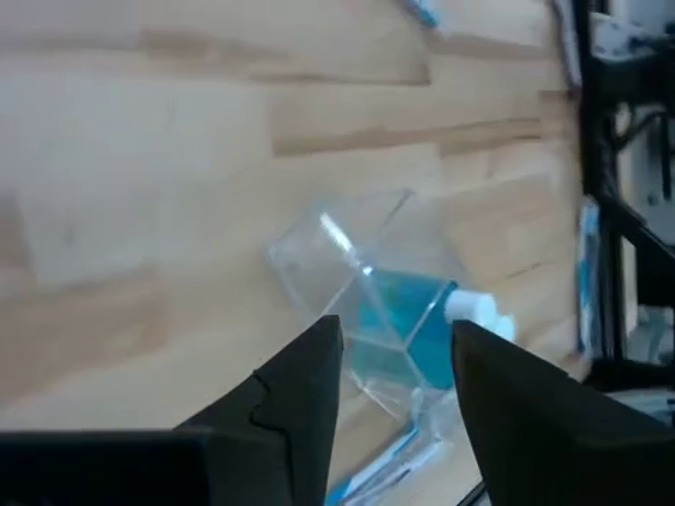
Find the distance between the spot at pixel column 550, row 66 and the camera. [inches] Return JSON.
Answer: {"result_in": 19.0}
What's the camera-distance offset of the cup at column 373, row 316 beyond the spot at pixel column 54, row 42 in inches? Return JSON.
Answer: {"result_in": 3.7}
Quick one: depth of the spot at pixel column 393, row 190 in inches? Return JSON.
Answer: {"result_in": 13.2}
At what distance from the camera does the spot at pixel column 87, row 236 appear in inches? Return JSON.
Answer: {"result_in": 8.2}
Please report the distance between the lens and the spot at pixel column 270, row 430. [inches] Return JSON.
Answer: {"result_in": 2.3}
